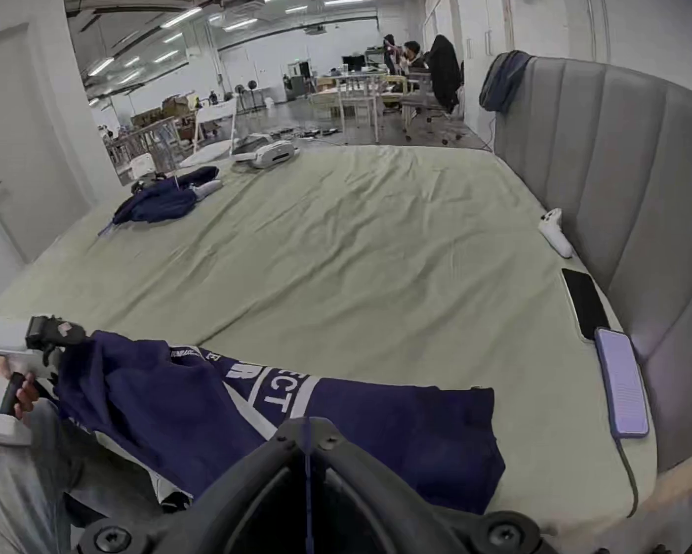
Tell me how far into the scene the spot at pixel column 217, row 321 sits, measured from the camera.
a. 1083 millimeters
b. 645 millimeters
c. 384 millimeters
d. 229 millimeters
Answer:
c
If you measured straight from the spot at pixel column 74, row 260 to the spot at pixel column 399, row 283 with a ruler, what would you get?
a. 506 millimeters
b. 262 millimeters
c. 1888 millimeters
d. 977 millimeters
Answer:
d
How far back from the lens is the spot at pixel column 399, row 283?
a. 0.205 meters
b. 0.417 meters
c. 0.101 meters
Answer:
b
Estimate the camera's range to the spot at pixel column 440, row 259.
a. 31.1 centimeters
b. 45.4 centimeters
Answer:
b
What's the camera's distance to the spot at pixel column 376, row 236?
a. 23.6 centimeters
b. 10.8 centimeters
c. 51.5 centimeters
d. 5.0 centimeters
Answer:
c
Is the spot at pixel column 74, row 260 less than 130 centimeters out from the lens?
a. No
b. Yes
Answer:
b
